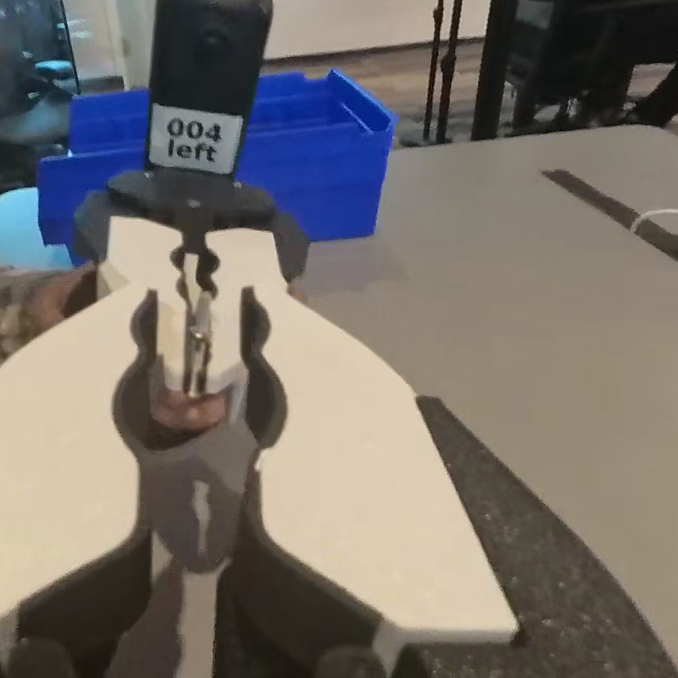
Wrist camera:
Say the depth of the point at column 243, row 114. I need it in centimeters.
25.6 centimeters.
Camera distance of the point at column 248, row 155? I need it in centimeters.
47.0 centimeters.
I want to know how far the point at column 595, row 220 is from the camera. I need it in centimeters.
58.2 centimeters.
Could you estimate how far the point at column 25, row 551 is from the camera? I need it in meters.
0.063 meters.
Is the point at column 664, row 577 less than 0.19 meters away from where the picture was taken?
No.
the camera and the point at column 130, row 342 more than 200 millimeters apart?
No.
